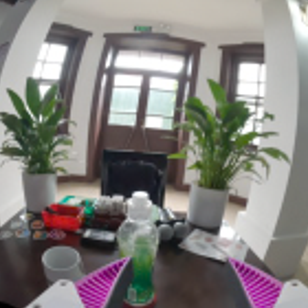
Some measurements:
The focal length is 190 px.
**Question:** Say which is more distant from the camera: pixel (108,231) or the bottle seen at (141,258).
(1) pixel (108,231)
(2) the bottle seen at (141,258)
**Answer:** 1

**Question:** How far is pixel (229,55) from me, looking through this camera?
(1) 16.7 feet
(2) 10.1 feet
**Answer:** 2

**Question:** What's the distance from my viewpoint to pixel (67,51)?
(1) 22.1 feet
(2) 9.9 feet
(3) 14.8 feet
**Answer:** 2

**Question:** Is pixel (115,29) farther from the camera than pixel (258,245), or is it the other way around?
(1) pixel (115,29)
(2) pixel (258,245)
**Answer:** 1

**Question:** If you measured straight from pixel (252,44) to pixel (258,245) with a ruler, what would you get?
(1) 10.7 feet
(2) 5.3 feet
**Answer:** 1

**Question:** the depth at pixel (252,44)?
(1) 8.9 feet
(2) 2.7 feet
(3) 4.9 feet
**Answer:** 1

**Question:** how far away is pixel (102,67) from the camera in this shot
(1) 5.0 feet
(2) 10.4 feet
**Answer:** 2

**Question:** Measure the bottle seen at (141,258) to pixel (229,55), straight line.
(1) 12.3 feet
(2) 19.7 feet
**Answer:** 1

